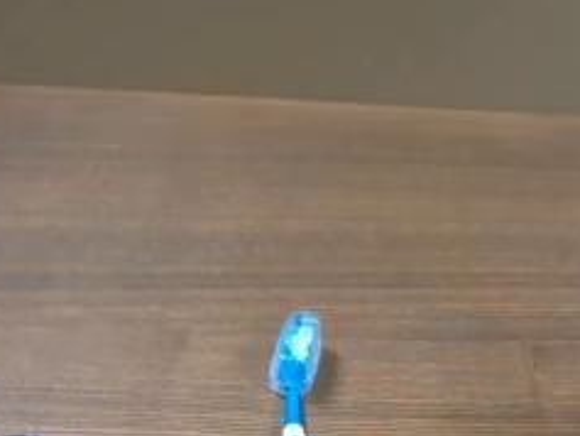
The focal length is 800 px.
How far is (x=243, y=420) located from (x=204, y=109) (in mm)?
310

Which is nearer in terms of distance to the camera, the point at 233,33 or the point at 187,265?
the point at 187,265

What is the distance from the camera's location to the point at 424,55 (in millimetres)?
587

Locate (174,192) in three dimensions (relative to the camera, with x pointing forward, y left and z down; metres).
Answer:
(0.500, 0.067, -0.016)

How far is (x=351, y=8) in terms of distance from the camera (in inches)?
22.56

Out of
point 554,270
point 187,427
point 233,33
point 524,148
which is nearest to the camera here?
point 187,427

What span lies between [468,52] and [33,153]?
308mm

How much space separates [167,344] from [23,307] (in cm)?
7.6

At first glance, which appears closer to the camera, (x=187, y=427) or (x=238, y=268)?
(x=187, y=427)

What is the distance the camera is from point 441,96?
1.982ft

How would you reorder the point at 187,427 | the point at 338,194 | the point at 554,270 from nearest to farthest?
the point at 187,427
the point at 554,270
the point at 338,194

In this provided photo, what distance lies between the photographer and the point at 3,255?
444 mm

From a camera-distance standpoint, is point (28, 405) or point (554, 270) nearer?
point (28, 405)

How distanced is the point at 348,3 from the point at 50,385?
34.0 cm

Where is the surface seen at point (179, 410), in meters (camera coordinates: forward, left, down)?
(0.347, 0.044, 0.080)

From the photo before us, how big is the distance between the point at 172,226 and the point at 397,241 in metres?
0.13

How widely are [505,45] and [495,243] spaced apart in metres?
0.20

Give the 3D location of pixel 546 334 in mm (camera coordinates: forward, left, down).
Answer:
(380, -127, 58)

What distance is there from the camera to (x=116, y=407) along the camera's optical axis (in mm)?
349

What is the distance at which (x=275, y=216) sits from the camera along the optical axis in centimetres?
47.4

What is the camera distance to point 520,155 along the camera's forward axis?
542mm

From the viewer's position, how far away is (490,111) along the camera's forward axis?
0.60 meters

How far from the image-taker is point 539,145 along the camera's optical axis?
21.80 inches
